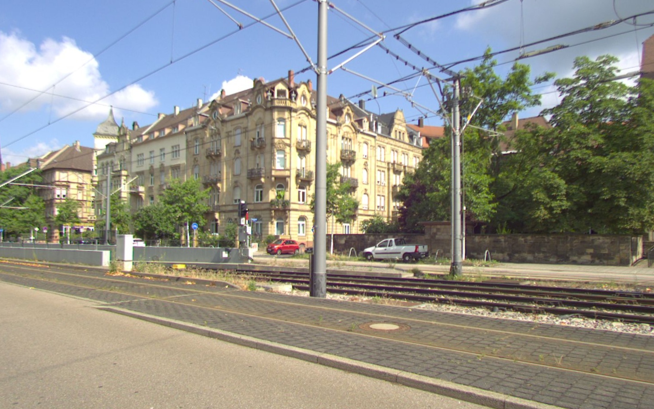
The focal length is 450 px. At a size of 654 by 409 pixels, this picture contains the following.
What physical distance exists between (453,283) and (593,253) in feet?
49.0

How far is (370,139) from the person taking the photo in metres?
65.0

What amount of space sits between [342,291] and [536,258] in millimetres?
19241

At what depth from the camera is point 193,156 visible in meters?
62.1

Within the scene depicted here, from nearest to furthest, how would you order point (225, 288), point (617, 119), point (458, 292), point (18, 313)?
point (18, 313) → point (225, 288) → point (458, 292) → point (617, 119)

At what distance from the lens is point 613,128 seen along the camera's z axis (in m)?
26.2

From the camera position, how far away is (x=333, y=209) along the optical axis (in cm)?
3380

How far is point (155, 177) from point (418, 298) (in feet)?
211

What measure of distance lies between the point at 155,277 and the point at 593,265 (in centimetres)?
2337

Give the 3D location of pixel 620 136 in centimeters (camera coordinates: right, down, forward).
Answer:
(1656, -374, 2567)

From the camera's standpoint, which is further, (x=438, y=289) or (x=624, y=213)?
(x=624, y=213)

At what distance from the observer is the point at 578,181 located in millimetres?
26249

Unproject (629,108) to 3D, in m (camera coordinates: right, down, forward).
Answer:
(17.63, -5.44, 26.59)

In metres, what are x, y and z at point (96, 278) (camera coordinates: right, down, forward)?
(-7.99, 2.49, 15.32)

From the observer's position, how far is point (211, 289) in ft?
38.7

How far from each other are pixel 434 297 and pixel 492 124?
2219cm

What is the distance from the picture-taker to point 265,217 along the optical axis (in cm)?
5166

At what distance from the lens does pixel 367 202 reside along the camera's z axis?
6395cm

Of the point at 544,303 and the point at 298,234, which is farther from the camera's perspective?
the point at 298,234

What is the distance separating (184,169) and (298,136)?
19570 mm

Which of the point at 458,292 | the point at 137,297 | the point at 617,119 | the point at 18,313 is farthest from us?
the point at 617,119

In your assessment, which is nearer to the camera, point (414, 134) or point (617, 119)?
point (617, 119)

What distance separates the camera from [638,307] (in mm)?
9316
